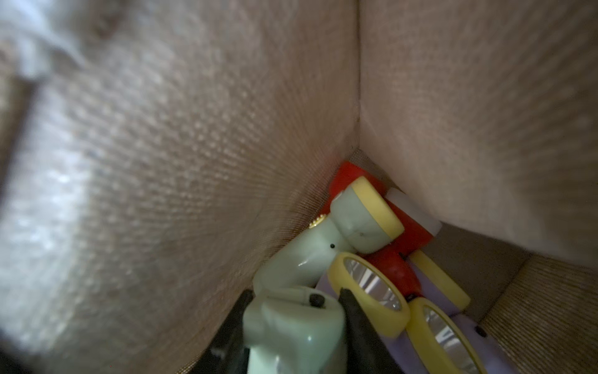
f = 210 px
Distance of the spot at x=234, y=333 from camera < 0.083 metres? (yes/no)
yes
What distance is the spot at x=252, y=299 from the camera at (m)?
0.076 metres
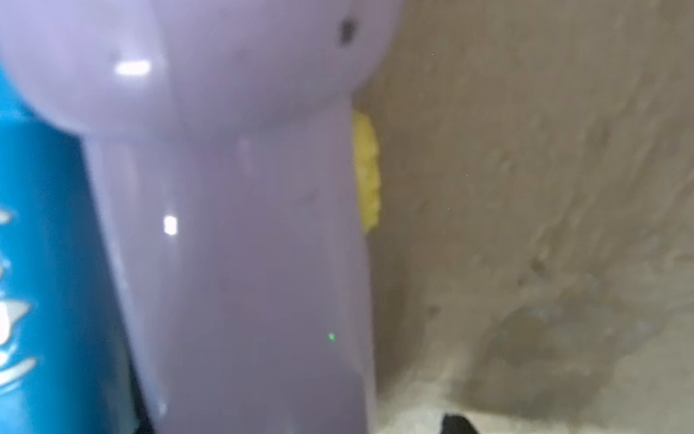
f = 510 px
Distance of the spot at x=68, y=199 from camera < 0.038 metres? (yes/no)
no
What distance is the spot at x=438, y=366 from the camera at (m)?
0.107 metres
